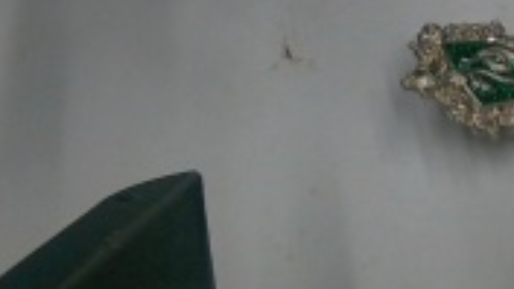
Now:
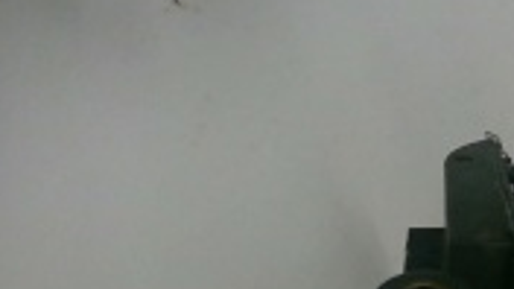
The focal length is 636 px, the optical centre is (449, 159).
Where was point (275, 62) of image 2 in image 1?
[400, 141]
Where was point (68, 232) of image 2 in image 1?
out of view
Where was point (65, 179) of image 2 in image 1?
out of view
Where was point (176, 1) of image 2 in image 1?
[286, 53]
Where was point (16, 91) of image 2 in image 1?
[89, 169]
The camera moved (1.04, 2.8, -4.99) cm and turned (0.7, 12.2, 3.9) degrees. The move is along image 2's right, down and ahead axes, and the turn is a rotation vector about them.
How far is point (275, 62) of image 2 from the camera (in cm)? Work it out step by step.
In image 1: (400, 141)
Lens distortion: small
With the camera's turn undone = (400, 141) rotated by (-0.7, -12.2, -3.9) degrees = (259, 156)
Disparity in y = 156 - 62 = 94 px
Pixels from centre = 156 - 159 = -3 px
Depth = (focal length * move down - pixels from centre * move ahead) / disparity = (636 * 2.8 - (-3) * (-4.99)) / 94 = (1780.8 - 14.97) / 94 = 1765.83 / 94 = 18.8 cm
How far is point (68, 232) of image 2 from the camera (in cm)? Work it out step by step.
In image 1: out of view, so can't triangulate
Estimated depth ≈ 15.1 cm
